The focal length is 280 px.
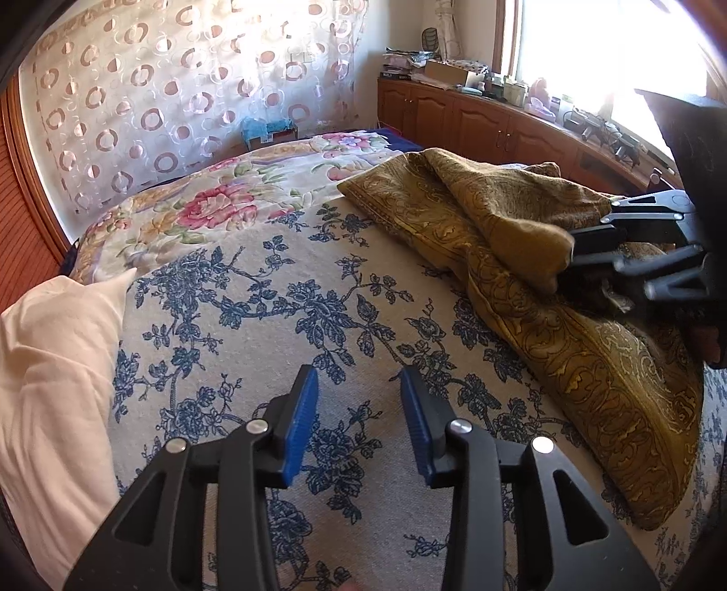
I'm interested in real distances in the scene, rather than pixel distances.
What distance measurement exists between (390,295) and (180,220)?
0.841 meters

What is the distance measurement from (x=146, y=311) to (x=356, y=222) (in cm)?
17.1

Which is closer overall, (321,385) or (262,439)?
(262,439)

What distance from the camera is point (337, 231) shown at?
20.3cm

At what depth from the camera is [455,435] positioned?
71mm

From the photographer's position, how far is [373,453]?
107 mm

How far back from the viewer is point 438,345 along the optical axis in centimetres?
14.2

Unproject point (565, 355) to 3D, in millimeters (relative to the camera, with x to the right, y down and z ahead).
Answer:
(104, 27, 113)

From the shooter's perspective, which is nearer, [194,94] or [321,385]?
[321,385]

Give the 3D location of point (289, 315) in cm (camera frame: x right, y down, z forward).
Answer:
(-4.0, 0.7, 15.3)

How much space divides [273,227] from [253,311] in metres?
0.083

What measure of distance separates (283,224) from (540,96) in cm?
161.0

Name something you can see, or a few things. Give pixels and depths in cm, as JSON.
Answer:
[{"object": "blue-flowered bedspread", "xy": [255, 328], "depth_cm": 14.7}, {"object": "mustard patterned cloth", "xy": [536, 272], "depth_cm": 12.1}]

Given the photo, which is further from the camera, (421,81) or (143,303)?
(421,81)

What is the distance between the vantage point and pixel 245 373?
0.128m

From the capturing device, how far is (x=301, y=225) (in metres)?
0.208

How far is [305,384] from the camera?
0.102 metres

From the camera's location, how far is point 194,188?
0.836m
